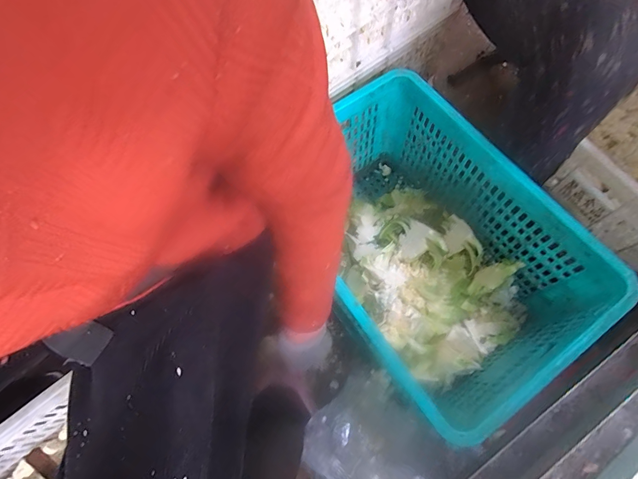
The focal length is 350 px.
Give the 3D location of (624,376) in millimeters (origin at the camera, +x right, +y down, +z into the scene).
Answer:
(406, 182, 458)

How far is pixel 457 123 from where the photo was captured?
1.943 ft

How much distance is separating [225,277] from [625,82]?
0.516 m

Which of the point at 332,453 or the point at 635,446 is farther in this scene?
the point at 332,453

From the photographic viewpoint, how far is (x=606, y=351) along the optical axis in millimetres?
506

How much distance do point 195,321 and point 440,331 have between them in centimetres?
51.6

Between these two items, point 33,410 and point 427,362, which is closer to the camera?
point 33,410

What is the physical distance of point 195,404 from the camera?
0.271 metres

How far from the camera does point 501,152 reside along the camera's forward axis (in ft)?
1.832

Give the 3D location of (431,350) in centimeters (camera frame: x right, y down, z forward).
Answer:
(20.9, 20.7, 64.9)

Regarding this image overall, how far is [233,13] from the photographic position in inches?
3.98

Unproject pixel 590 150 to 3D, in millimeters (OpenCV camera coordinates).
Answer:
(452, -149, 570)

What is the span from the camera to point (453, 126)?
1.974 feet

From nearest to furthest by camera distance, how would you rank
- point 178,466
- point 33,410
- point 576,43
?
point 178,466
point 576,43
point 33,410

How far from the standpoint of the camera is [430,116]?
0.635 m

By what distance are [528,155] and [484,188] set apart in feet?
0.333

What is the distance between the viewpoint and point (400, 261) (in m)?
0.728

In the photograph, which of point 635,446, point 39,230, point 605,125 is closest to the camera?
point 39,230

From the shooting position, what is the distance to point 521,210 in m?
0.574

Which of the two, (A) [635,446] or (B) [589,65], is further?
(B) [589,65]

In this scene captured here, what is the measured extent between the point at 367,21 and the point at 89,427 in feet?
2.124

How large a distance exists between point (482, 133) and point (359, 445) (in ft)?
1.778

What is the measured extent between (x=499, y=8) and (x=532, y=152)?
0.249 m
